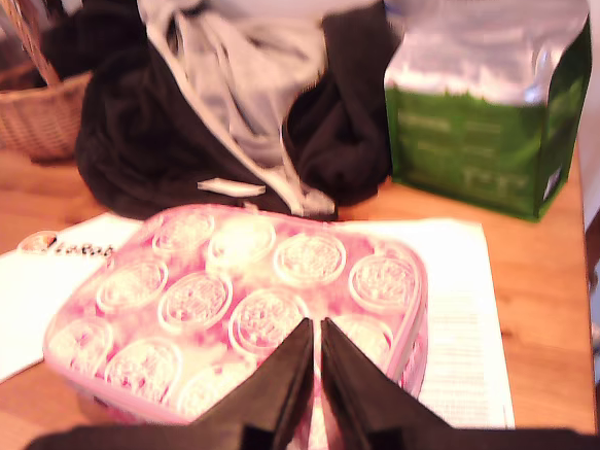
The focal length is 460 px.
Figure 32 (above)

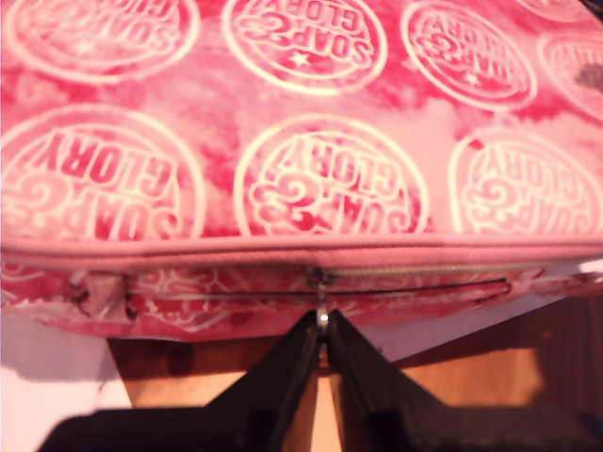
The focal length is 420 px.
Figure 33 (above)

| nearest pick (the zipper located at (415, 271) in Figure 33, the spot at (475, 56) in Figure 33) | the zipper located at (415, 271) in Figure 33 |
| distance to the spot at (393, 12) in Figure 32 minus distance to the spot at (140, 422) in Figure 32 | 0.296 metres |
